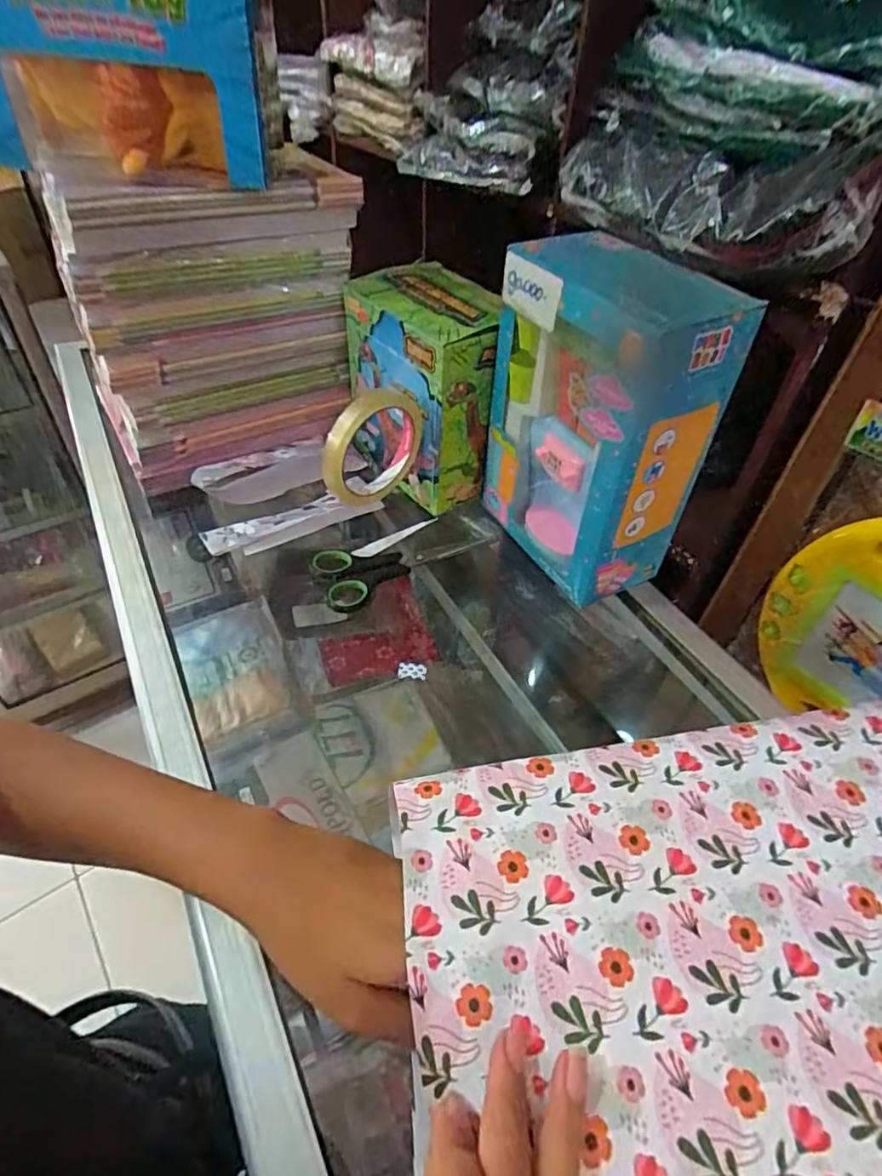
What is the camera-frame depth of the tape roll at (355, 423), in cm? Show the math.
Edges: (371, 390), (371, 504)
Real span across the view ≈ 9.2 cm
Span in pixels = 504 − 390 = 114 px
Focal length ≈ 580 px
Distance from the camera = focal length × real span ÷ span in pixels = 580 × 9.2 ÷ 114 = 46.8 cm
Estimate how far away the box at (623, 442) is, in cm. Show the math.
Edges: (708, 276), (573, 602)
Real span across the view ≈ 26.2 cm
Span in pixels = √((708 − 573)² + (602 − 276)²) = 353 px
Distance from the camera = focal length × real span ÷ span in pixels = 580 × 26.2 ÷ 353 = 43.0 cm
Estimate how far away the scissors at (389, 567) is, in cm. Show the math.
Edges: (313, 557), (483, 544)
Real span across the view ≈ 14.3 cm
Span in pixels = √((483 − 313)² + (557 − 544)²) = 170 px
Distance from the camera = focal length × real span ÷ span in pixels = 580 × 14.3 ÷ 170 = 48.8 cm
